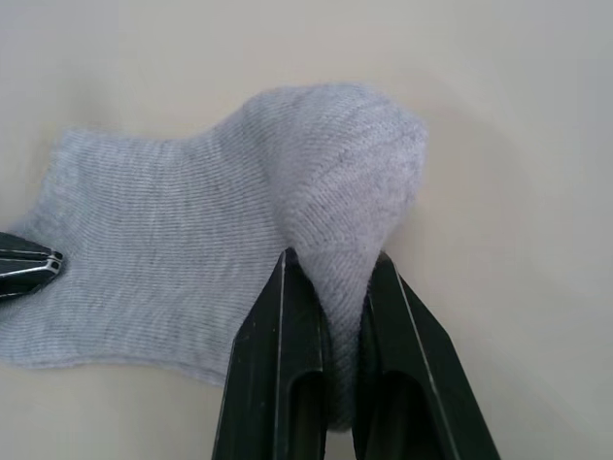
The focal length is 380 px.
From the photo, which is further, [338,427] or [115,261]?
[115,261]

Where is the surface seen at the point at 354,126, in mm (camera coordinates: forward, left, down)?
(76, -10, -21)

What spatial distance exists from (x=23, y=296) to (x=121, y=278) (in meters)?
0.046

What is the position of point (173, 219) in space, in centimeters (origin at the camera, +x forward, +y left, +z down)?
(12.4, 4.3, -0.3)

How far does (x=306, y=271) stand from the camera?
0.220 ft

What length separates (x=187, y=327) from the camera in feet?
0.351

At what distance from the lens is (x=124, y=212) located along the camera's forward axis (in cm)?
13.2

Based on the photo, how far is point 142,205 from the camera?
0.129 meters

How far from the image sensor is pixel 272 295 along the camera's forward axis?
0.064 meters

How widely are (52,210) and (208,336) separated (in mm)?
91

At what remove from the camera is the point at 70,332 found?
125 mm

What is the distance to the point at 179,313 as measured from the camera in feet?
0.364

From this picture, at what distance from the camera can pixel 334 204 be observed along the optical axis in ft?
0.226

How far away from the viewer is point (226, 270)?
11.0cm

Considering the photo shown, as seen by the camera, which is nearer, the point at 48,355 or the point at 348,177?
the point at 348,177

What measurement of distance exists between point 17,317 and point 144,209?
0.203ft

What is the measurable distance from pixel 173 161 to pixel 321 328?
0.089 m

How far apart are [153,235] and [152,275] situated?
0.013m

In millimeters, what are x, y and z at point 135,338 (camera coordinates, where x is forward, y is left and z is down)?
(113, 51, 32)

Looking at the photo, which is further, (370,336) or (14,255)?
(14,255)

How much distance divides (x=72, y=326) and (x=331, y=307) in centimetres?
10.4
